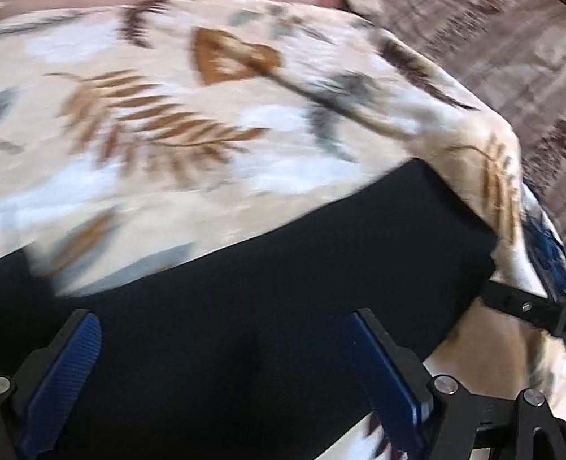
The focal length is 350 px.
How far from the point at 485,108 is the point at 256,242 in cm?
35.2

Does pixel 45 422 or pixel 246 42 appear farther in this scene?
pixel 246 42

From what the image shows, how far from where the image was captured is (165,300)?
0.155 metres

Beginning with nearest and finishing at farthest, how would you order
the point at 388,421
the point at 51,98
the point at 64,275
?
the point at 388,421 < the point at 64,275 < the point at 51,98

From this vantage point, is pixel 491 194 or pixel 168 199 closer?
pixel 168 199

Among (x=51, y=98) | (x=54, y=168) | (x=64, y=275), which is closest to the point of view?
(x=64, y=275)

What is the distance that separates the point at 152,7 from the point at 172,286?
16.20 inches

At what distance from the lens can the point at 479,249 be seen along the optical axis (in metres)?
0.250

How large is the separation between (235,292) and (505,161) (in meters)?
0.319

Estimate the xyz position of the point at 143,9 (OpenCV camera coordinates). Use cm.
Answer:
(-16.9, -28.7, 35.8)

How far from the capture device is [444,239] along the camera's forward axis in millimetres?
243

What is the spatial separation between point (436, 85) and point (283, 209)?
0.334 m

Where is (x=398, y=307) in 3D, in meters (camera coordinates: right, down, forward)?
(0.071, 0.046, 0.199)

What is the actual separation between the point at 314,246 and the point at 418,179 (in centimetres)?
13.4

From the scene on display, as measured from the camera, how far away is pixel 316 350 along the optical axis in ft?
0.545

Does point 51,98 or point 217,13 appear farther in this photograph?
point 217,13

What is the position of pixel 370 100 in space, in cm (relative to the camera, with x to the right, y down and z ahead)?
(9.9, -13.7, 35.4)

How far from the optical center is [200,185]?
0.225 m

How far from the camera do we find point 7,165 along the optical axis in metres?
0.177

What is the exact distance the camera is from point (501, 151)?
0.314m

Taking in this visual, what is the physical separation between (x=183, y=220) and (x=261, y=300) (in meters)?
0.074

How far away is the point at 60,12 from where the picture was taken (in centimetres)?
32.0

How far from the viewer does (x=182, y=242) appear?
0.650 feet
